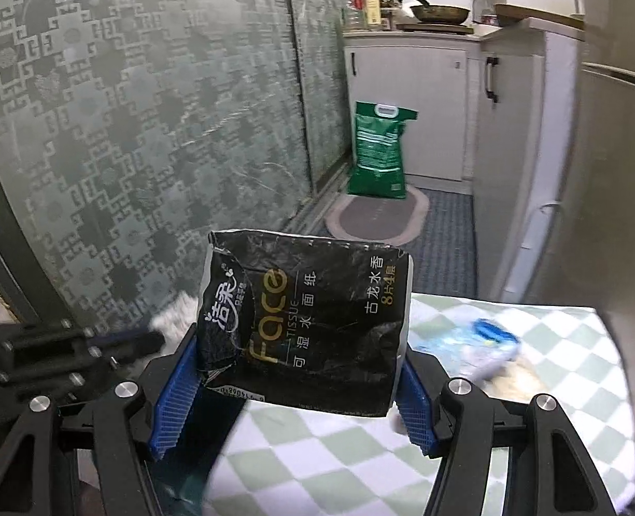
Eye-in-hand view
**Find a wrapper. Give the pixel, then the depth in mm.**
[474, 343], 210 mm

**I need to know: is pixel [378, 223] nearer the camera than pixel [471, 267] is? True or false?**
False.

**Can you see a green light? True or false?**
False.

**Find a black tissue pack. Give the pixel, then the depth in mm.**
[304, 322], 95 mm

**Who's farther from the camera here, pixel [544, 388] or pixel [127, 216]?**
pixel [127, 216]

